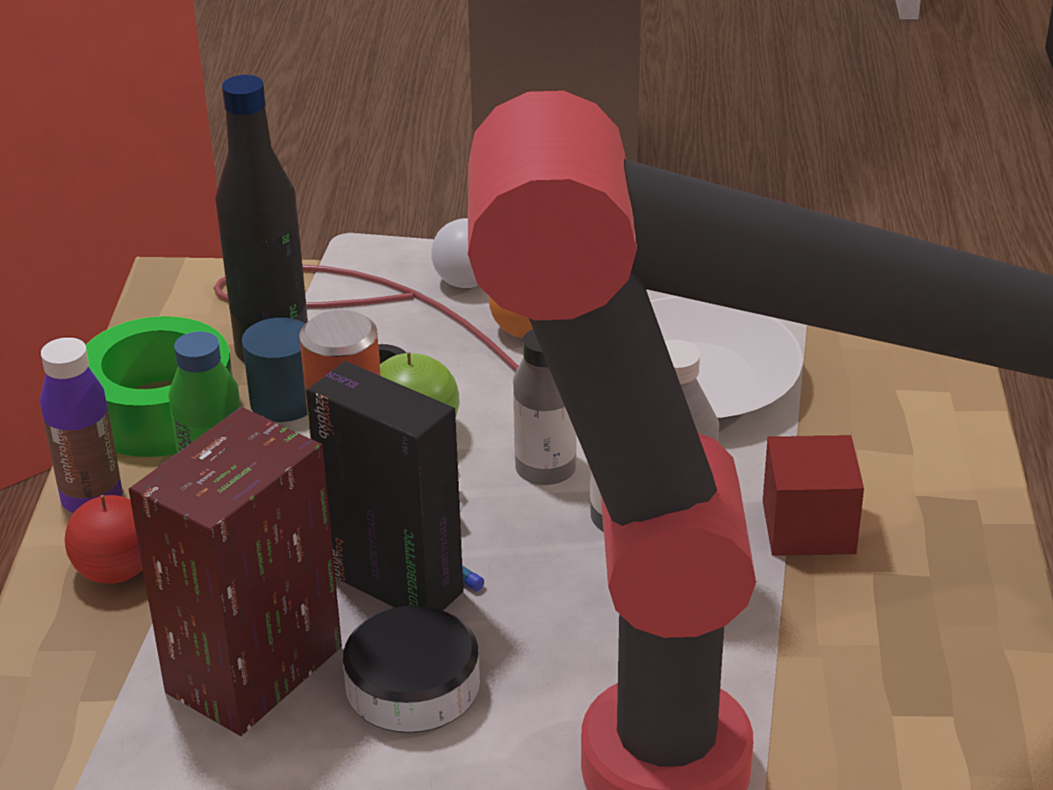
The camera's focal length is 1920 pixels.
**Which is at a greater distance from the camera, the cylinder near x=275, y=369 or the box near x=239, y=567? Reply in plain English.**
Seen from the camera, of the cylinder near x=275, y=369 and the box near x=239, y=567 the further one is the cylinder.

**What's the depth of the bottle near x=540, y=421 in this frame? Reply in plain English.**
Measured from the camera, the bottle near x=540, y=421 is 1.35 metres away.

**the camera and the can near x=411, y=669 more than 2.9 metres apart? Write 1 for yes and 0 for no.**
0

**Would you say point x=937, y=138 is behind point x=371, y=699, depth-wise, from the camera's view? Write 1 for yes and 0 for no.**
1

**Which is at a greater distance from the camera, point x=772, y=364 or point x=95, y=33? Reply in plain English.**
Of point x=772, y=364 and point x=95, y=33, the one with the larger depth is point x=95, y=33.

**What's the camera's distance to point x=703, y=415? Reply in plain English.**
The range from the camera to point x=703, y=415 is 1.21 metres.

